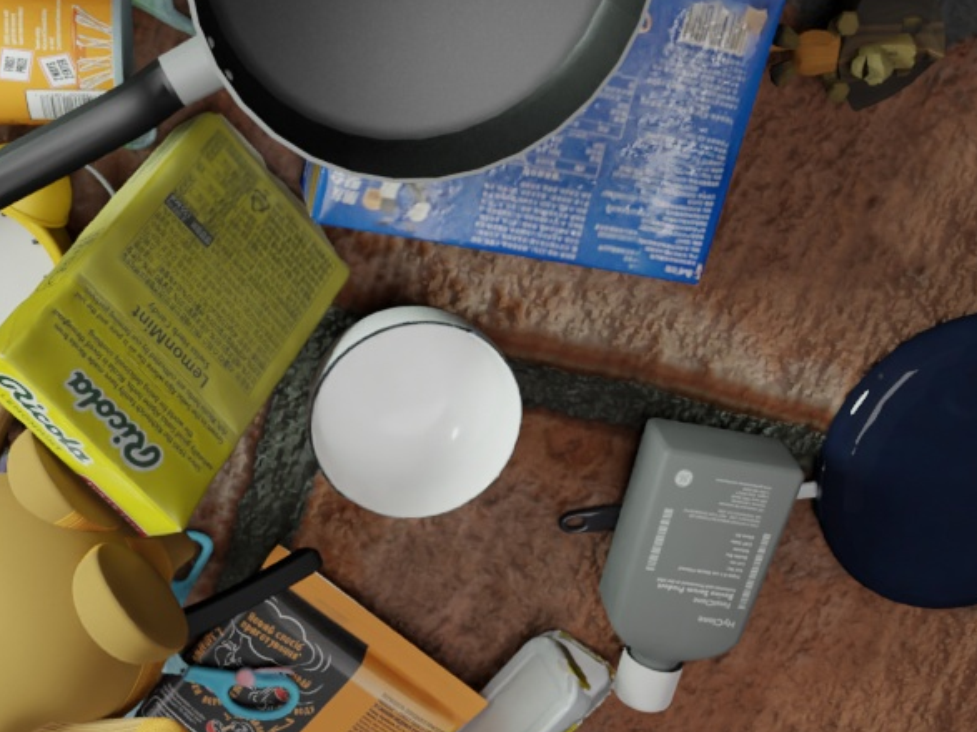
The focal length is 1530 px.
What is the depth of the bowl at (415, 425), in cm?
81.5
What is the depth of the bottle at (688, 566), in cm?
88.7
